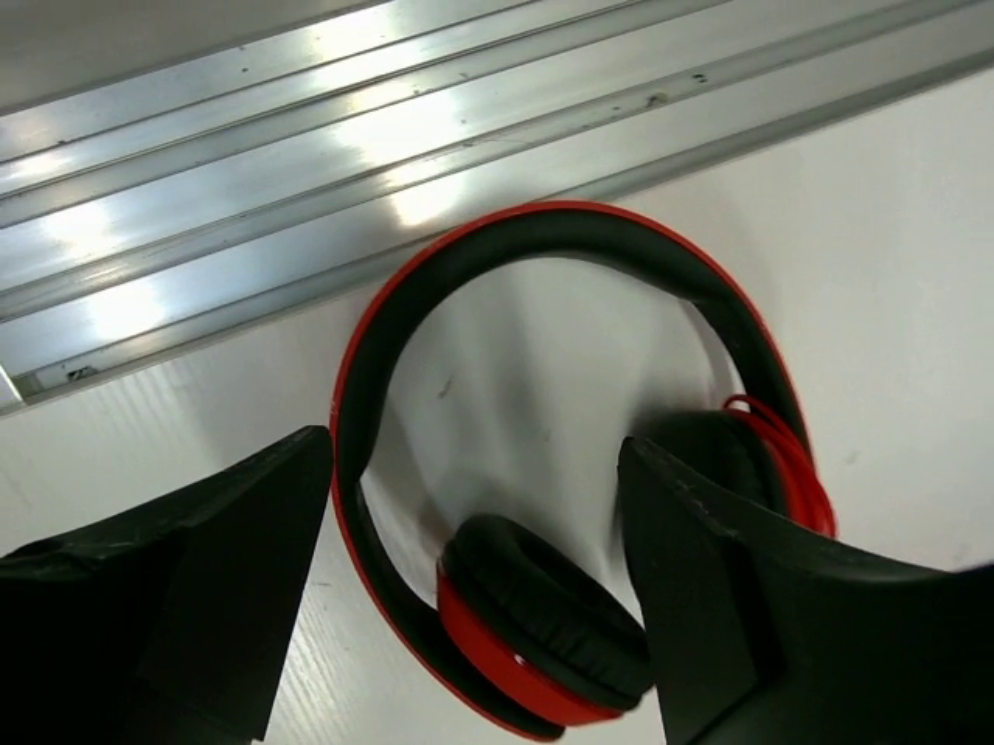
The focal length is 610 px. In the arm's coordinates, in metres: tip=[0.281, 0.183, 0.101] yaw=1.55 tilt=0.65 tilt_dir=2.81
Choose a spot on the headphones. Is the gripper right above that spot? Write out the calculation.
Headphones: pixel (525, 637)
Where the gripper would land: (429, 360)
Offset right in the image ~ 0.019 m
Offset up in the image ~ -0.070 m
Image right, in the arm's axes = (cos(yaw), sin(yaw)) = (cos(1.55), sin(1.55)) = (0.021, 1.000)
Image up, in the arm's axes = (-sin(yaw), cos(yaw)) = (-1.000, 0.021)
Move = offset right * image right + offset up * image up = 0.019 * (0.021, 1.000) + (-0.070) * (-1.000, 0.021) = (0.070, 0.018) m
Target = tip + move = (0.281, 0.183) + (0.070, 0.018) = (0.351, 0.201) m
Distance to move = sqrt(0.070**2 + 0.018**2) = 0.072 m
Lined up (within 0.02 m)? 0.072 >= 0.02, so no
